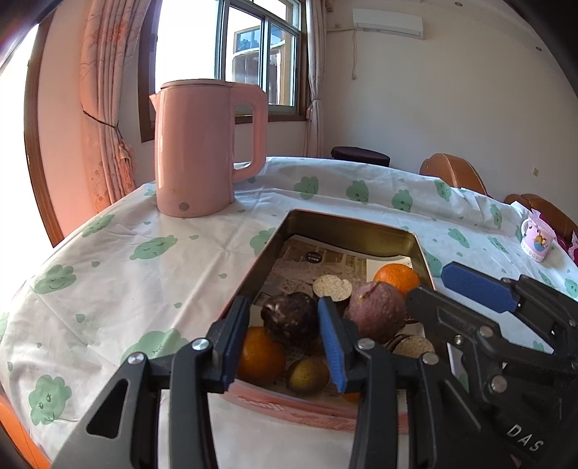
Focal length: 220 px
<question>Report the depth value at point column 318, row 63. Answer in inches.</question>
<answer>~64.8 inches</answer>
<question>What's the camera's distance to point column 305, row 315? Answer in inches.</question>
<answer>~4.1 inches</answer>
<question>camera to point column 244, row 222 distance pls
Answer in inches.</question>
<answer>~12.4 inches</answer>
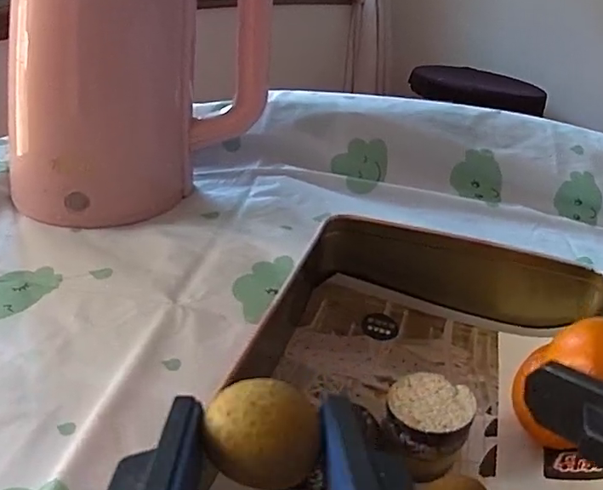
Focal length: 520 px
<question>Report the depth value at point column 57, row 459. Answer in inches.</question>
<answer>~6.6 inches</answer>
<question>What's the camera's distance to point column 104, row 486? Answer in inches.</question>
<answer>~6.3 inches</answer>
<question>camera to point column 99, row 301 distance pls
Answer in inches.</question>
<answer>~10.1 inches</answer>
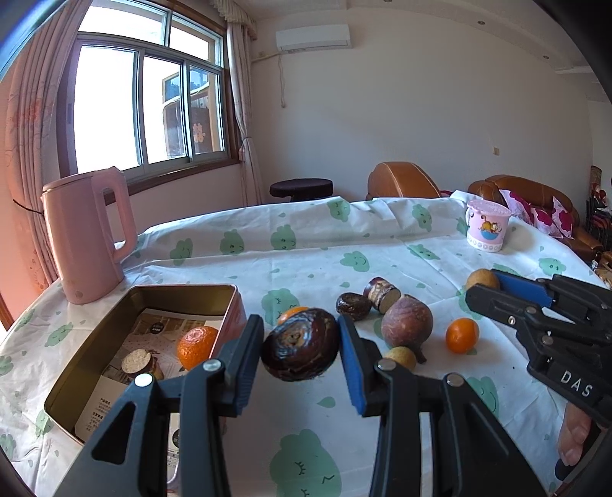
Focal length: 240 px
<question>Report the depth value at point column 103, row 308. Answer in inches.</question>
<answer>~10.5 inches</answer>
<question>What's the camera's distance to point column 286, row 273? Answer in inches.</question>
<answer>~13.2 inches</answer>
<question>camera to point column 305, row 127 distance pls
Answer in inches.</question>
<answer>~87.5 inches</answer>
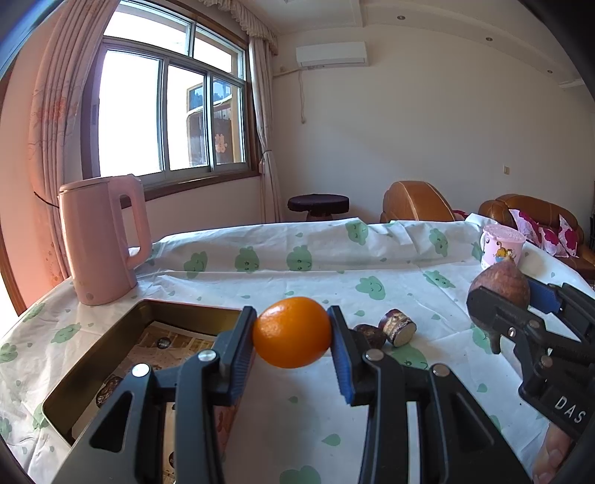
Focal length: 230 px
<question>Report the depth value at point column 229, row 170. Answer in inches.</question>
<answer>~76.6 inches</answer>
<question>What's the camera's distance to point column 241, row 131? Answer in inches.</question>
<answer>~80.8 inches</answer>
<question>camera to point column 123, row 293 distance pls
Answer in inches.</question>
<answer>~12.8 inches</answer>
